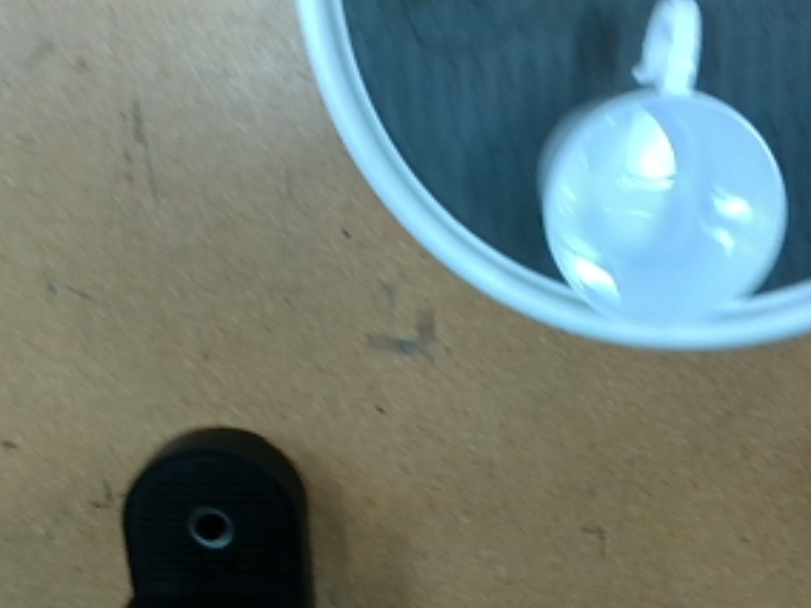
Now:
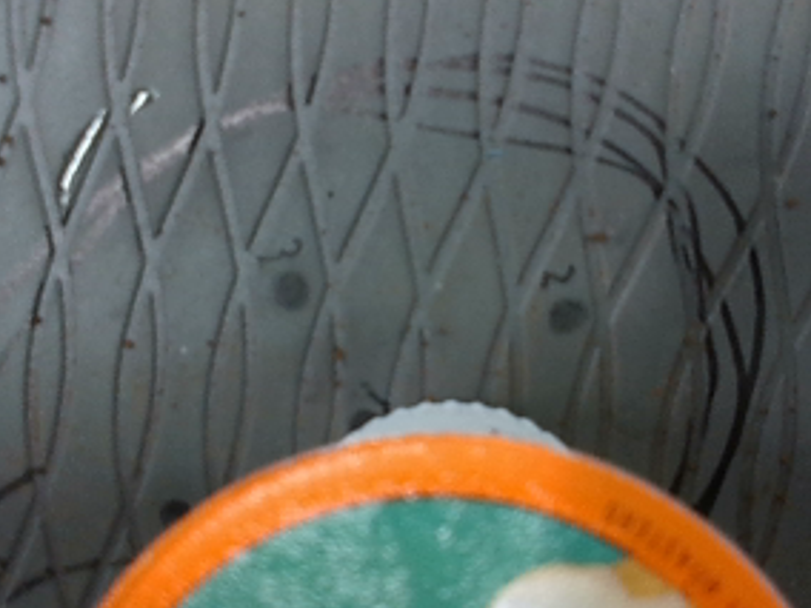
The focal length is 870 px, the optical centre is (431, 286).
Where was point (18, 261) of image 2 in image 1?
out of view
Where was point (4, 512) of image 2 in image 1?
out of view
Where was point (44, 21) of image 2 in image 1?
out of view
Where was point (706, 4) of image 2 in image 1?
out of view
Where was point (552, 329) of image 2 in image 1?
out of view
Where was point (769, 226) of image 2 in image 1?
out of view
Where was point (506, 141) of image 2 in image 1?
out of view
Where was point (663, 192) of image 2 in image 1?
out of view
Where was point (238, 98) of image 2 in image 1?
out of view
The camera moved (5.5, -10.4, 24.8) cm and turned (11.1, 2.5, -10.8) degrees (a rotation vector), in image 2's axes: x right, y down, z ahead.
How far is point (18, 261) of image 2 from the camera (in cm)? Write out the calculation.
Match in image 1: out of view, so can't triangulate
Depth by eye ≈ 9.7 cm
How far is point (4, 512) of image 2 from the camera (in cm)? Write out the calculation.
Match in image 1: out of view, so can't triangulate
Depth by eye ≈ 9.9 cm
